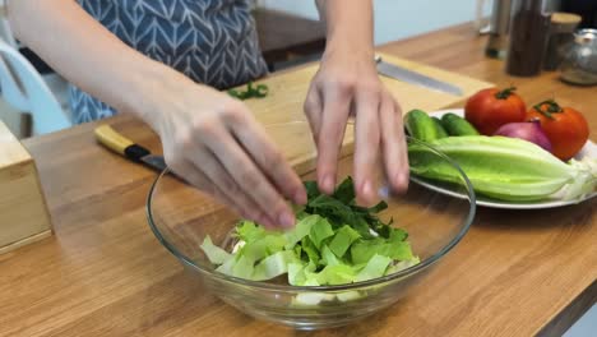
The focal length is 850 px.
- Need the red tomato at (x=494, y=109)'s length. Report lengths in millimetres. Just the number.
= 63
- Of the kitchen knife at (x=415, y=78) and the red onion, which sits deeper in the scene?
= kitchen knife
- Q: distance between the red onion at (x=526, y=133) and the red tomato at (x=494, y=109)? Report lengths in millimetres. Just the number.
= 64
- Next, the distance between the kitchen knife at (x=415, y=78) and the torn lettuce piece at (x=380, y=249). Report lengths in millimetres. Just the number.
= 457
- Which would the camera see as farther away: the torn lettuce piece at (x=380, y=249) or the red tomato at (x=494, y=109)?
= red tomato
